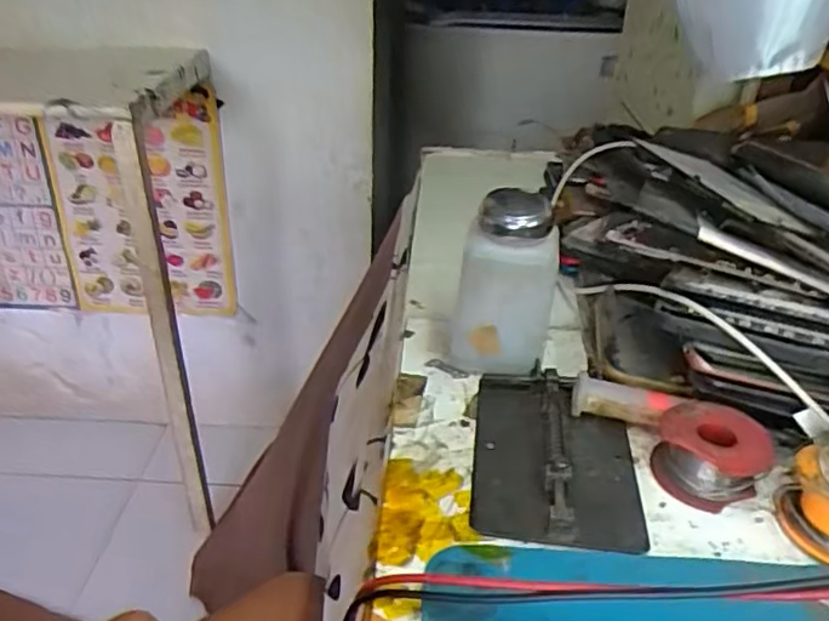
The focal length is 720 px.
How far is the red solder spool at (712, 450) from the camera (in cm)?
36.1
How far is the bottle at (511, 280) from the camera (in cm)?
41.7
